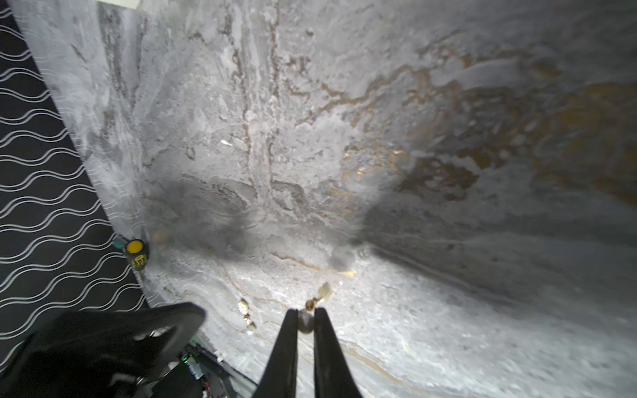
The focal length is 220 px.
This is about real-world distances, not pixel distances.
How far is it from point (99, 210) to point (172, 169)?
0.488 metres

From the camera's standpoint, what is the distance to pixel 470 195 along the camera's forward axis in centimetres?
7.9

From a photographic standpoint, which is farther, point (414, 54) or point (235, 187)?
point (235, 187)

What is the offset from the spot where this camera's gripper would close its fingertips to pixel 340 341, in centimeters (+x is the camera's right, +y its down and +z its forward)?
(2.0, 3.8, 4.9)

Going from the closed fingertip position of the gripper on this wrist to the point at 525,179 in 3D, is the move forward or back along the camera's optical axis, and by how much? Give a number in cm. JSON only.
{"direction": "back", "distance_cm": 2.6}

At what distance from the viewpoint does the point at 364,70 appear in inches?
3.43

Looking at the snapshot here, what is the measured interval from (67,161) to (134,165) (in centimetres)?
39.8

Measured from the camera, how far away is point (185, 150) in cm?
19.2

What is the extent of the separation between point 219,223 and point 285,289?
0.080 metres

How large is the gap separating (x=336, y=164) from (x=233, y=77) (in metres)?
0.080

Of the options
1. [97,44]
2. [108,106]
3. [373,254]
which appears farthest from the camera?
[108,106]

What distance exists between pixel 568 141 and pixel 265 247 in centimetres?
15.4

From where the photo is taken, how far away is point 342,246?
0.120 meters

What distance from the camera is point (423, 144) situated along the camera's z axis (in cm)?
8.3

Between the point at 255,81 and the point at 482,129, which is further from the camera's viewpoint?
the point at 255,81

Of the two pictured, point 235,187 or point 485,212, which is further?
point 235,187

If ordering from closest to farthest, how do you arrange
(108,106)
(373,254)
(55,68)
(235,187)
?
(373,254) < (235,187) < (108,106) < (55,68)

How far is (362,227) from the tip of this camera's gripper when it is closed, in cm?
4.6

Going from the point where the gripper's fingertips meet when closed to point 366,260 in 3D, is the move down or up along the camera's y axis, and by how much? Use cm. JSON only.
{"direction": "up", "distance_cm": 1.9}

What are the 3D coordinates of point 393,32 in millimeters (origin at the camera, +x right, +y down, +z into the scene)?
(30, -53, 78)

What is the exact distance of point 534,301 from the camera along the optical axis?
3.02 inches

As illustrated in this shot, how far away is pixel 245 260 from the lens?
0.611ft

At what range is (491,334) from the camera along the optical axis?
0.088 m

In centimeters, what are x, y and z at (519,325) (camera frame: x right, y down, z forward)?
(7.7, 4.4, 8.1)

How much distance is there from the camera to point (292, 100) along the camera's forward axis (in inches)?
4.38

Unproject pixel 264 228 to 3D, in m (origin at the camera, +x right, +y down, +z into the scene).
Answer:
(-0.031, 0.022, 0.157)

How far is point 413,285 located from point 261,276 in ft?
0.384
